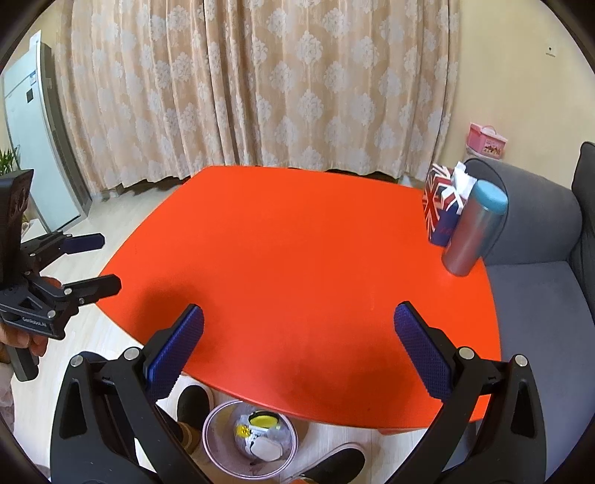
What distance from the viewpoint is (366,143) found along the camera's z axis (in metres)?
1.147

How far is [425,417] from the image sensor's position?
0.177m

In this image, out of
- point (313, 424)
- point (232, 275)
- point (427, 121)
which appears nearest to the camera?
point (232, 275)

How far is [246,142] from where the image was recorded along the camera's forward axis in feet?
3.839

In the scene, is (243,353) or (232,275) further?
(232,275)

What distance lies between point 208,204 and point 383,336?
0.442 m

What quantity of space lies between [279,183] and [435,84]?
108.3 centimetres

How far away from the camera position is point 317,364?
246mm

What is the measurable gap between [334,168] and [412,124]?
555 mm

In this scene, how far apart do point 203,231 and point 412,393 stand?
17.50 inches

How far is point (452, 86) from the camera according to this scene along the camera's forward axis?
79.1 centimetres

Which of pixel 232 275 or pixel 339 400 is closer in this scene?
pixel 339 400

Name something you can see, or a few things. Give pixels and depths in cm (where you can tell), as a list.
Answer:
- bin (251, 439)
- desk (298, 261): 36.7 cm

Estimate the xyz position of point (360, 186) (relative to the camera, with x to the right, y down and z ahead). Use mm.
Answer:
(153, -132, 529)

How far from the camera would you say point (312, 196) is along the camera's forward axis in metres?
0.501

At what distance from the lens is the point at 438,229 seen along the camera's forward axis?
0.358m

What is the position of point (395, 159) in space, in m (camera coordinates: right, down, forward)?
(0.575, -0.476, 1.187)

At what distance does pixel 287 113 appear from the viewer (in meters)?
1.104
